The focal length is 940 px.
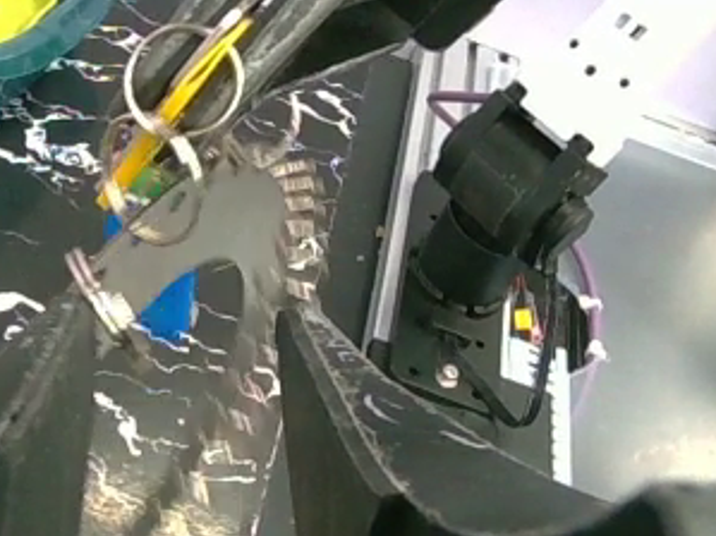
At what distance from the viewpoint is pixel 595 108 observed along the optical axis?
522mm

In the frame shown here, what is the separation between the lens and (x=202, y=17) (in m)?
0.14

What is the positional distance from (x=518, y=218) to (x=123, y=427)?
243mm

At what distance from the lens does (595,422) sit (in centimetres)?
62.1

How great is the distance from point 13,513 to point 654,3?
479 millimetres

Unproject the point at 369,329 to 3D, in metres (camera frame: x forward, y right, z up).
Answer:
(0.606, 0.006, -0.038)

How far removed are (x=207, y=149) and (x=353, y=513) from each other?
84mm

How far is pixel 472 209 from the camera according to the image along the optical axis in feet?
1.82

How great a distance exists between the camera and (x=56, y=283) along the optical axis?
1.749 feet

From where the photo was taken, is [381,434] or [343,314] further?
[343,314]

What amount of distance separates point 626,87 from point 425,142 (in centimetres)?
24.6

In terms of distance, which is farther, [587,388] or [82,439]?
[587,388]

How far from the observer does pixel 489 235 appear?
0.57m

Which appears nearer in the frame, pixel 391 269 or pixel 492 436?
pixel 492 436

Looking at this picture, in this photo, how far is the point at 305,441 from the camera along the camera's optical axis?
11.3 centimetres

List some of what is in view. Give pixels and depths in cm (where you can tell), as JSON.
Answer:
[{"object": "yellow key", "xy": [128, 171], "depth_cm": 15.1}, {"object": "toothed silver keyring", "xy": [235, 226]}]

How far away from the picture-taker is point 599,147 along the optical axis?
1.725ft

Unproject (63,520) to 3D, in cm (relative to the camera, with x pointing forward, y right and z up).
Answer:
(12.1, -3.9, -3.3)
